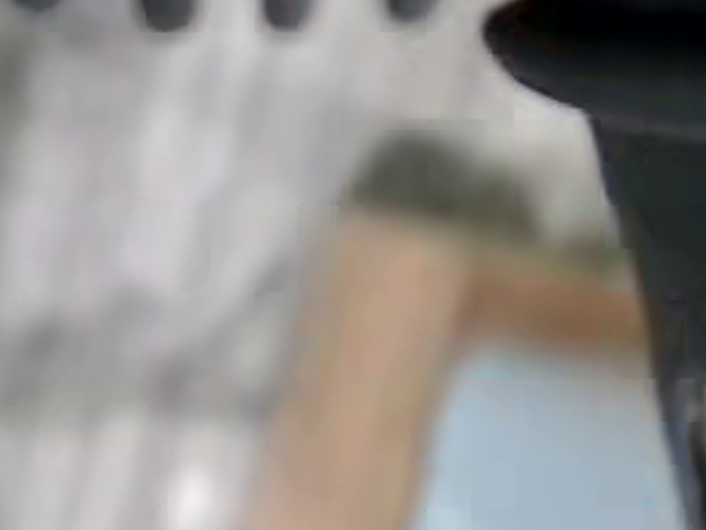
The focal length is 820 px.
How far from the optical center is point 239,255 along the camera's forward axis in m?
0.63

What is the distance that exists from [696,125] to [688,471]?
0.05m

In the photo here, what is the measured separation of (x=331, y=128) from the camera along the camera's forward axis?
0.65 meters

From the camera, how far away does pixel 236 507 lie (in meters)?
0.66

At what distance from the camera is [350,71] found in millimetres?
645

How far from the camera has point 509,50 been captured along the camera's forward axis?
0.253 ft

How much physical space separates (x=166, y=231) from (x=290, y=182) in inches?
4.27

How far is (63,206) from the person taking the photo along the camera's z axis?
54.4cm

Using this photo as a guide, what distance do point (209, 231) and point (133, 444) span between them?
175 mm

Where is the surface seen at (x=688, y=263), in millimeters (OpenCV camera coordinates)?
(27, -1, 76)

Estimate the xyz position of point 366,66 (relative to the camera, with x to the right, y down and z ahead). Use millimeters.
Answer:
(9, -158, 653)

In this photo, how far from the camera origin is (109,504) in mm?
627

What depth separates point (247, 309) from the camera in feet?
2.14

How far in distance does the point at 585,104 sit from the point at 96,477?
1.995ft

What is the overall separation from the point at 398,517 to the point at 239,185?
0.26 m

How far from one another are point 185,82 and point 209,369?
22.7cm

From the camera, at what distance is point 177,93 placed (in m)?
0.57

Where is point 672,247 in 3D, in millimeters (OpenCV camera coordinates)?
(26, -2, 76)
